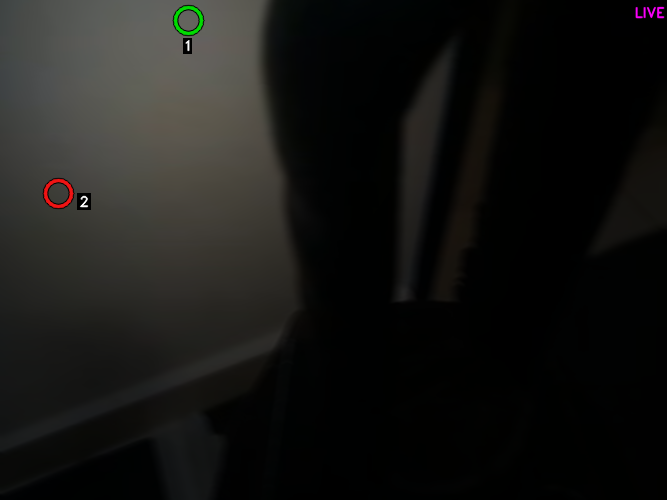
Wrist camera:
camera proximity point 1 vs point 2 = point 1
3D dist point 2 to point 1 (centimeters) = 16
